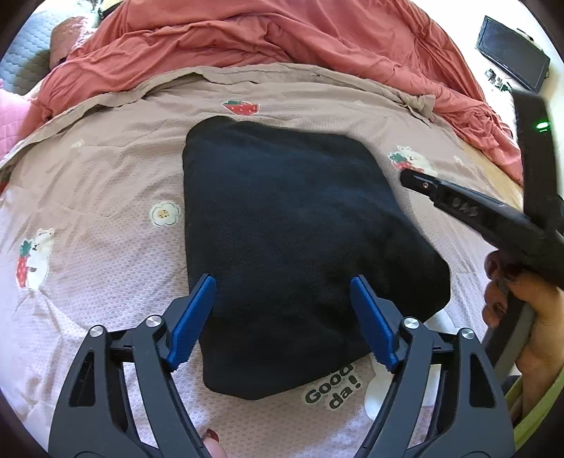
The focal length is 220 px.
Please tell me the depth of the black garment at pixel 282,226 as seen from the camera. Measure in cm. Round it.
Answer:
15 cm
The red duvet at pixel 282,39 or the bed at pixel 106,218, farther from camera?
Answer:
the red duvet
camera to the spot at pixel 269,315 distance pls
Measure in cm. Round it.
Answer:
12 cm
Report the depth value at the spot at pixel 239,251. Measure in cm. Round it.
Answer:
13 cm
